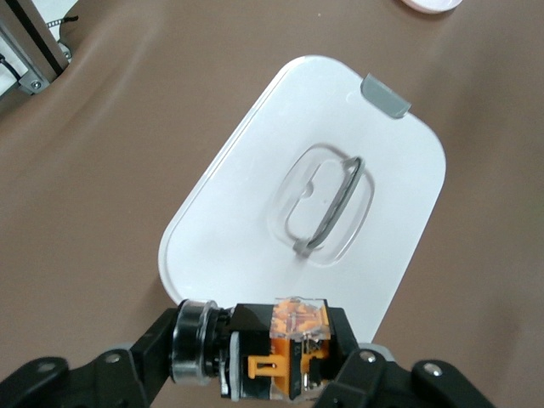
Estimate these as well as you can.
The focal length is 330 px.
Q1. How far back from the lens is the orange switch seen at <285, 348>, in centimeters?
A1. Somewhere near 12.0 cm.

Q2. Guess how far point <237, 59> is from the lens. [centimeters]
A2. About 52.6 cm from the camera.

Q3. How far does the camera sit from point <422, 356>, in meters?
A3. The camera is 0.512 m from point <422, 356>.

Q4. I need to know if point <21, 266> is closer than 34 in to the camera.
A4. Yep.

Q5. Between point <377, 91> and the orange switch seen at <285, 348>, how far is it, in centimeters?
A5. Looks like 34.7 cm.

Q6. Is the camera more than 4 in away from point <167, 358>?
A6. Yep.

